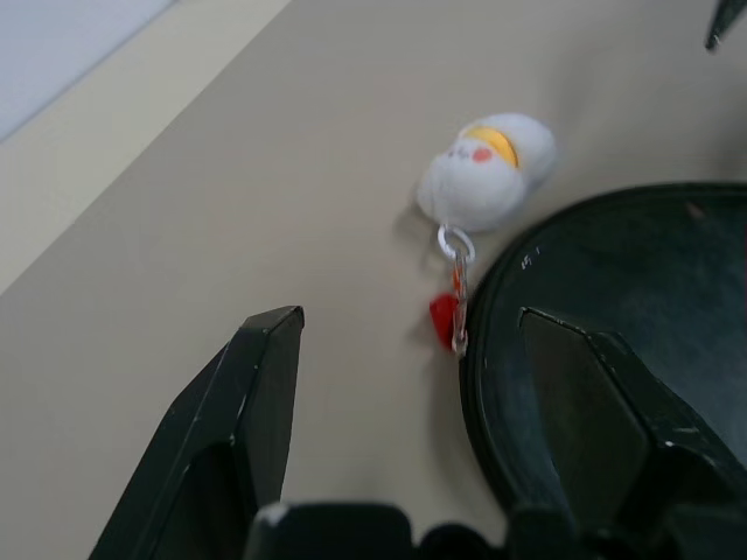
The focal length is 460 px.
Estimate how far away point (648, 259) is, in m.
0.18
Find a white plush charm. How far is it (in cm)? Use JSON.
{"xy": [498, 160], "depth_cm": 19.9}
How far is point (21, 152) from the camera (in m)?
0.41
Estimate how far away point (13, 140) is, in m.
0.43
